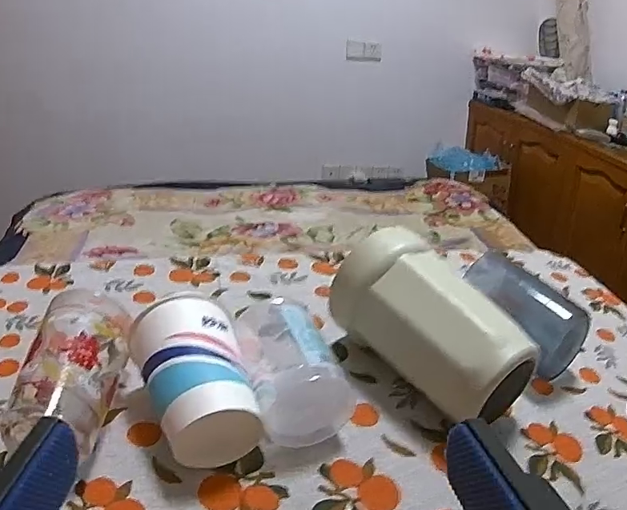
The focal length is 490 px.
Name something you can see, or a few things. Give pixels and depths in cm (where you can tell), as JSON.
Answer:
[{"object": "cream tumbler", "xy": [432, 329], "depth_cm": 28.5}, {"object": "blue-grey glass", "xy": [532, 313]}, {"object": "striped paper cup", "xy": [196, 381], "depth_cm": 23.7}, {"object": "clear plastic cup", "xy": [296, 377]}, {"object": "flowered blanket", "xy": [252, 221], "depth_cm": 127.7}, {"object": "flowered glass", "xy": [72, 369]}]

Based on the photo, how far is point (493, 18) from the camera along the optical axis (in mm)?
2177

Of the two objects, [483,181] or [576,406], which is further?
[483,181]

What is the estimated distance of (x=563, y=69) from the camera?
6.469 ft

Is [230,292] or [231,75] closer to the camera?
[230,292]

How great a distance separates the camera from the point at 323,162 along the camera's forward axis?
2326mm

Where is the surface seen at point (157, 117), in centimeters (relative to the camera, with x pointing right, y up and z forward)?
(-67.4, 61.5, 203.2)

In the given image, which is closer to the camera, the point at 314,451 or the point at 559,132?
the point at 314,451

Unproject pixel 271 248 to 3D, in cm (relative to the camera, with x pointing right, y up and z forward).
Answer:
(-9.6, 1.5, 111.5)

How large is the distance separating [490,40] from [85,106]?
1965 millimetres

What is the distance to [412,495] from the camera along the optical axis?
9.55 inches

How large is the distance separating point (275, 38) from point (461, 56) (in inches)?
36.38

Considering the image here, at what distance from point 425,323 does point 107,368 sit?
18.7 centimetres

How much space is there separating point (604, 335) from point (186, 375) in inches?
15.03

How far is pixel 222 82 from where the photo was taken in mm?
2041

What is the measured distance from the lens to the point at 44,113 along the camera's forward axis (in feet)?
6.160

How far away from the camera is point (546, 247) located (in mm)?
1835

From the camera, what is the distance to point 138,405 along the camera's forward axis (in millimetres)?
285
